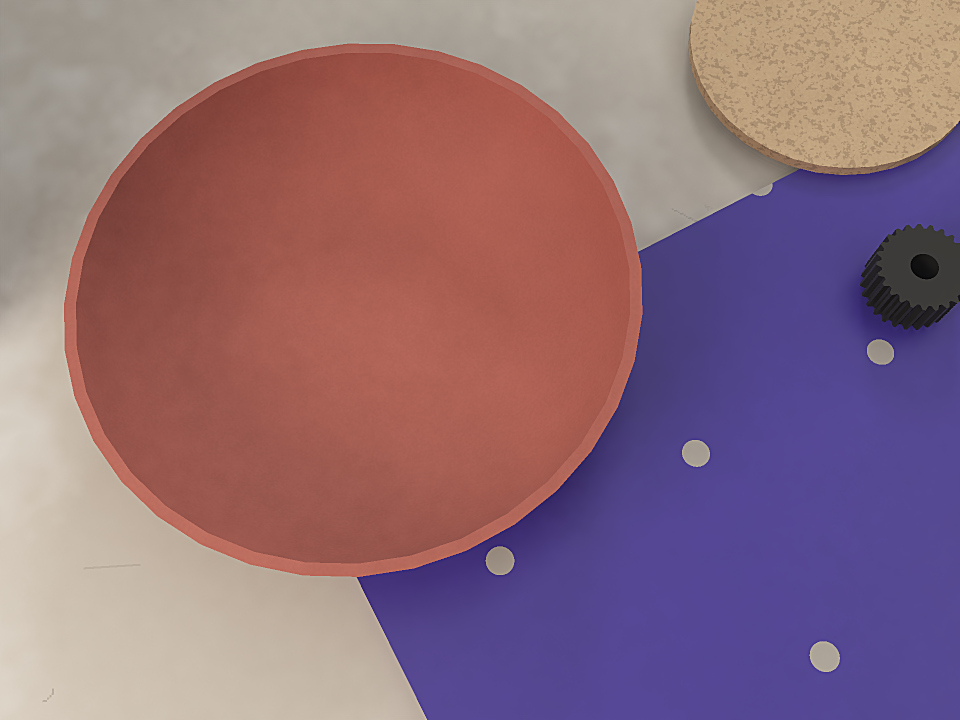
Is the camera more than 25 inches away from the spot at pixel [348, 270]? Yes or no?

no

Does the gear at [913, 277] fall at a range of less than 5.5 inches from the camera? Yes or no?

no

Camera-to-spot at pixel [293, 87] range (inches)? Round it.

12 inches

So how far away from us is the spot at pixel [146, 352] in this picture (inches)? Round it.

11 inches

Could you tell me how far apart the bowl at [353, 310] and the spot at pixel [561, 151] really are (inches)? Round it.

3 inches

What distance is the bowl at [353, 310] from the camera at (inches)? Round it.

12 inches

